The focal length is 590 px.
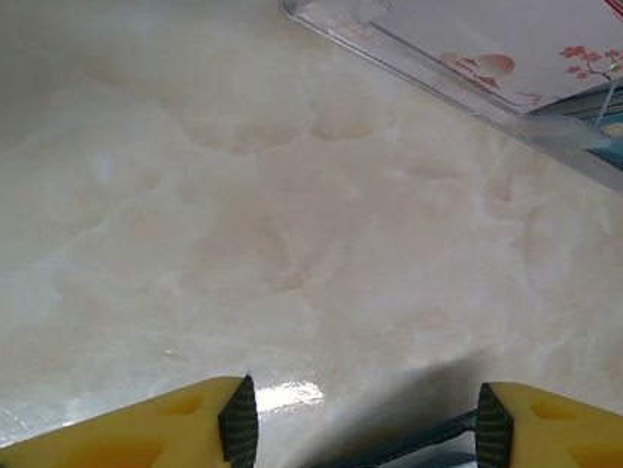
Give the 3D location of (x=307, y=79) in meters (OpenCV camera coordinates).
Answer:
(-0.001, -0.042, 0.157)

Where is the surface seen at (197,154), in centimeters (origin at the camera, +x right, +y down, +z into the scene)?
(-2.8, -2.0, 14.8)

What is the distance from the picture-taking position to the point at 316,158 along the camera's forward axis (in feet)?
0.540

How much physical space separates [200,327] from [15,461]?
9.3cm

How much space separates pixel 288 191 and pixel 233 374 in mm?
55

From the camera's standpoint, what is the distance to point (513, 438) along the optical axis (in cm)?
7.6

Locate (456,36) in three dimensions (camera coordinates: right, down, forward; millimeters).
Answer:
(38, -52, 150)

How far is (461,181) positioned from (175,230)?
9.6cm

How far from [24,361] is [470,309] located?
0.469ft

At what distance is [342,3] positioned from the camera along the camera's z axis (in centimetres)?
14.6

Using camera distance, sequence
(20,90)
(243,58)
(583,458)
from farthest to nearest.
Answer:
(243,58), (20,90), (583,458)

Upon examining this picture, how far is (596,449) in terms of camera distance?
69 millimetres

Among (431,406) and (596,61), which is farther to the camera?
(431,406)

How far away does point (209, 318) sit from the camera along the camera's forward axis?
0.535 ft

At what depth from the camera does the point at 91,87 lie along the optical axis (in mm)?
132

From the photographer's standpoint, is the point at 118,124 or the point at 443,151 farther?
the point at 443,151

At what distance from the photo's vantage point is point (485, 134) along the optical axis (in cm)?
19.4

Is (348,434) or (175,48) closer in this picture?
(175,48)

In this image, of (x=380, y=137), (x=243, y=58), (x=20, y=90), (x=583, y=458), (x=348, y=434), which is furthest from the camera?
(x=348, y=434)

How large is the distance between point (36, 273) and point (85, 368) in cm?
2.8

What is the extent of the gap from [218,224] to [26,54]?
0.059 m

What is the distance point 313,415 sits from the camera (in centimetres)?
19.1

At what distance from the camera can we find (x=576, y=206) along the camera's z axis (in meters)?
0.228
